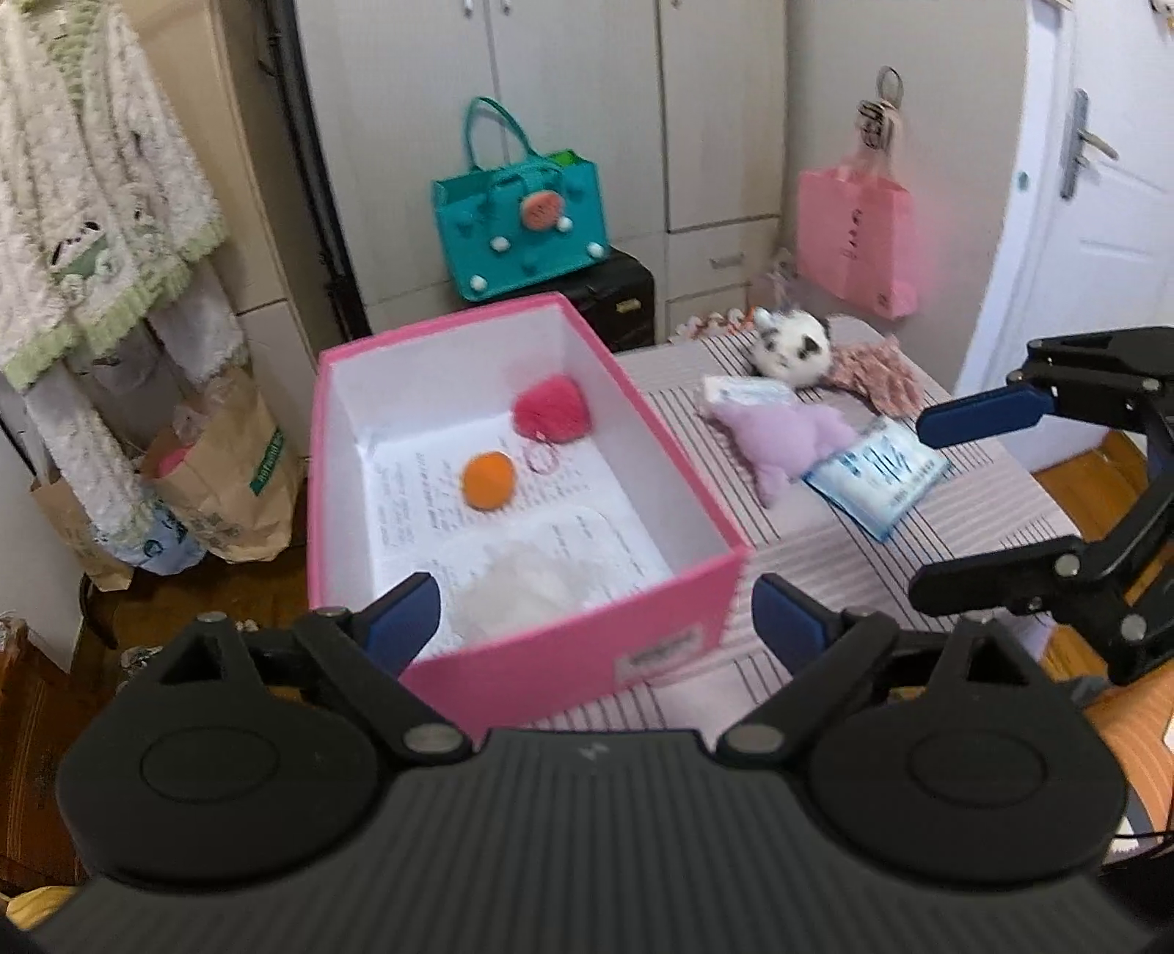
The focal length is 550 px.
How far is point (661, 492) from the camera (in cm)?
33.5
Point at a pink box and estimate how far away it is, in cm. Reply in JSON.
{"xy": [514, 661], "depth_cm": 22.6}
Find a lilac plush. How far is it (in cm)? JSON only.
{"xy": [782, 437], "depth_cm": 41.1}
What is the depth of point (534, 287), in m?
0.981
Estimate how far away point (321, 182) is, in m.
0.859
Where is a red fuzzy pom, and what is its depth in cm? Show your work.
Location: (552, 409)
Endpoints: (535, 384), (565, 444)
Apparent span = √((565 - 535)² + (444 - 384)²) = 67 px
Actual span ≈ 5.7 cm
Depth = focal length · actual span / apparent span = 550 · 5.7 / 67 = 46.8 cm
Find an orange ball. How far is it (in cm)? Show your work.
Location: (489, 479)
Endpoints: (488, 452), (488, 511)
Apparent span = 511 - 452 = 59 px
Actual span ≈ 4.4 cm
Depth = focal length · actual span / apparent span = 550 · 4.4 / 59 = 41.0 cm
